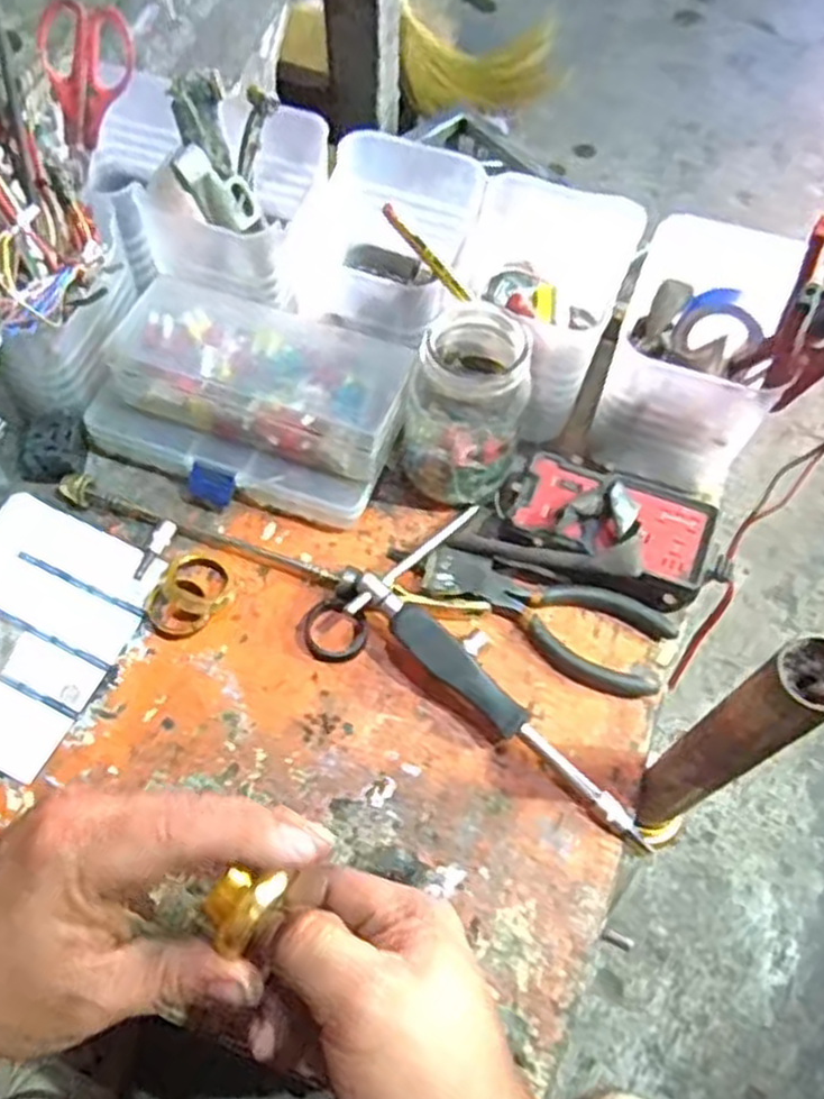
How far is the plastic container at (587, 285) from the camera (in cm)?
50.1
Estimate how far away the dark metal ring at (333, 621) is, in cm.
47.0
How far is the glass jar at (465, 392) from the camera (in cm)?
46.7
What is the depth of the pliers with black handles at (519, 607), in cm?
47.4
